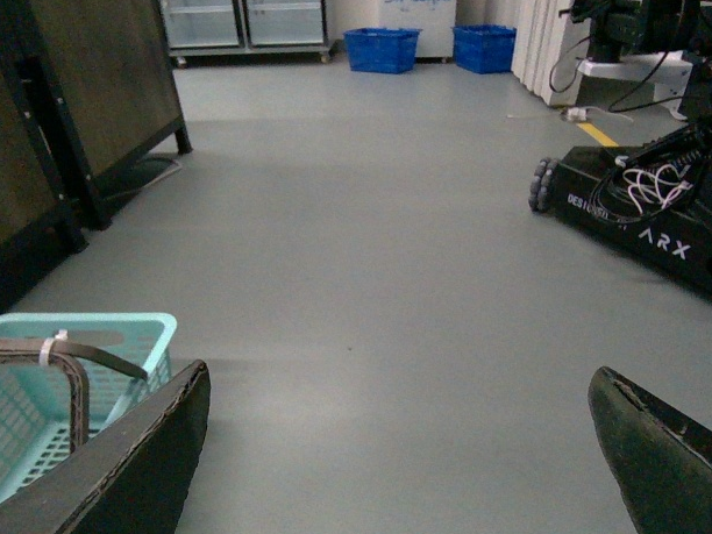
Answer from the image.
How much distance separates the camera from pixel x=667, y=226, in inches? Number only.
39.9

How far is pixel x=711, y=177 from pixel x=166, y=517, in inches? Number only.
46.2

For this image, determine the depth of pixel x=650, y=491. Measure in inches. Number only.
3.1

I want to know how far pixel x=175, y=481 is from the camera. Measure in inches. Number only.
3.3

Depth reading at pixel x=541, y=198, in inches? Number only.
52.5

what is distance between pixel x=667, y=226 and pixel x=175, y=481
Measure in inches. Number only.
46.7

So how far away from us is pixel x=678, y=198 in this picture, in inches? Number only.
39.4

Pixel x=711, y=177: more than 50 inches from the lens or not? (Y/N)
N.

